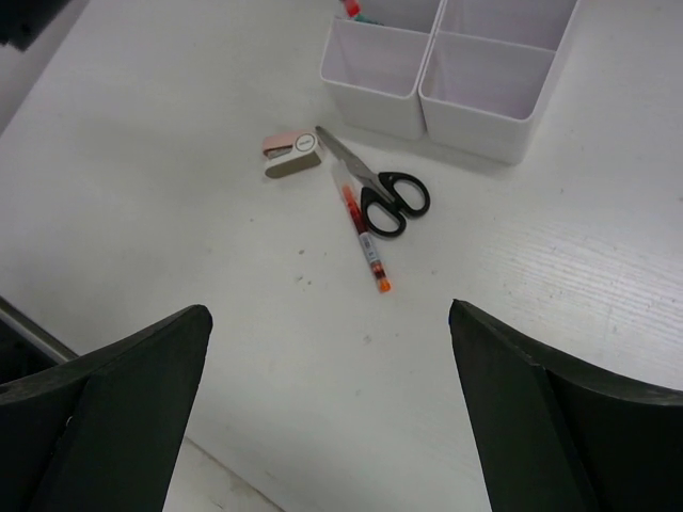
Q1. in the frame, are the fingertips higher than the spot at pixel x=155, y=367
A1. Yes.

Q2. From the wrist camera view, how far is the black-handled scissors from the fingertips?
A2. About 0.274 m straight-line.

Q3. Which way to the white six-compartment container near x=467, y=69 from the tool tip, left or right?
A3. The answer is right.

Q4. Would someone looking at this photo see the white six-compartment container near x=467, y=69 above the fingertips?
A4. Yes.

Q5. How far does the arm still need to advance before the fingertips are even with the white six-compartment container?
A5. Around 0.273 m to go.

